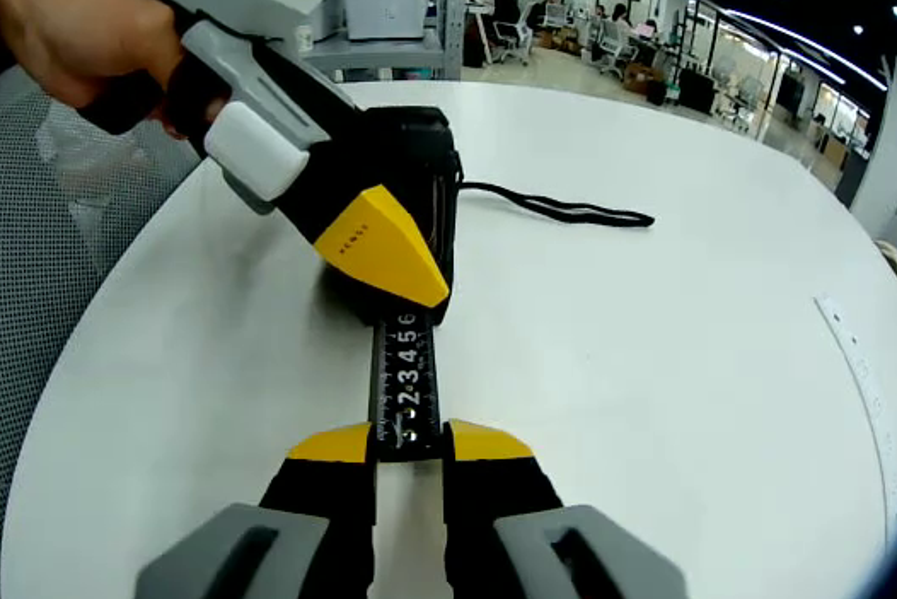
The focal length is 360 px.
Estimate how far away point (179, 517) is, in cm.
8.9
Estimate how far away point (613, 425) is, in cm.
12.4
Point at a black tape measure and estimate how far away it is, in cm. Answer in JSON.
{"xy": [405, 415], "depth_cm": 11.5}
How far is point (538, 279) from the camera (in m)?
0.190
